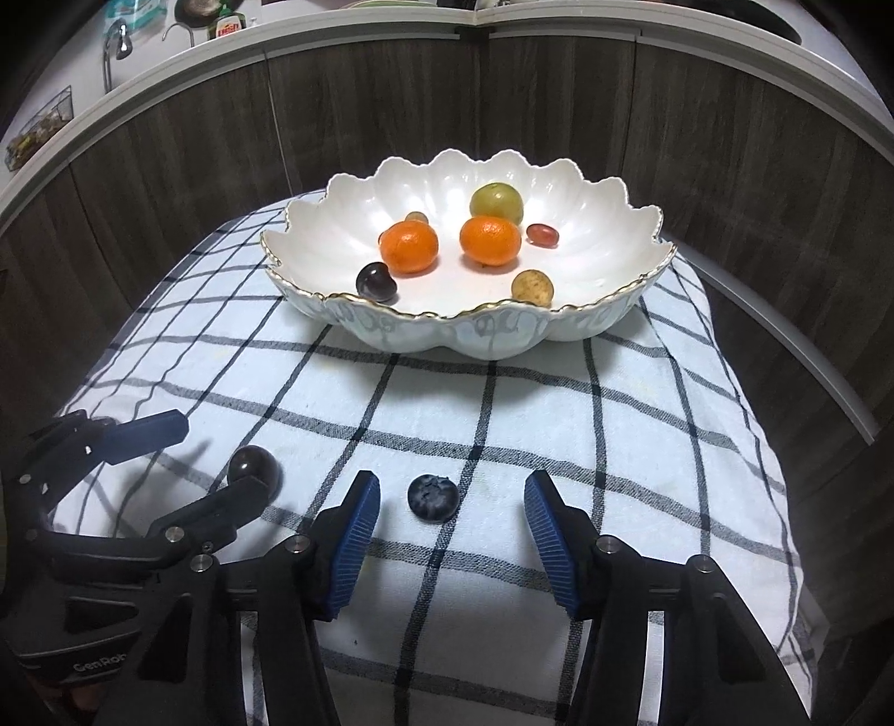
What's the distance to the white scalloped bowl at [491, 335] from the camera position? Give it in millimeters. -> 140
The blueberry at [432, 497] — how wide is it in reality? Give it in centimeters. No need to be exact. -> 2
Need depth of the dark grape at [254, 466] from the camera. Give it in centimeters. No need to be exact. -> 13
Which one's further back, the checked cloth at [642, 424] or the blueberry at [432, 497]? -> checked cloth
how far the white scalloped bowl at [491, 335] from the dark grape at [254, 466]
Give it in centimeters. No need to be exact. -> 12
